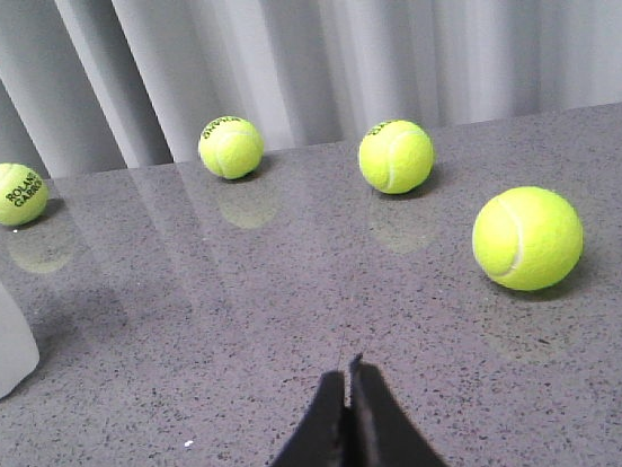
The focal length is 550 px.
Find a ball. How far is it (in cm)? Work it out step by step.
Position in the image: (529, 228)
Opposite edges: (527, 186), (527, 290)
Apparent size = 290 - 186 = 104 px
Actual size ≈ 6.5 cm
Depth = focal length * actual size / apparent size = 550 * 6.5 / 104 = 34.4 cm
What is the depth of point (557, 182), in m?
0.48
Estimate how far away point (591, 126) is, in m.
0.56
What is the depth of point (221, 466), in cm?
29.8
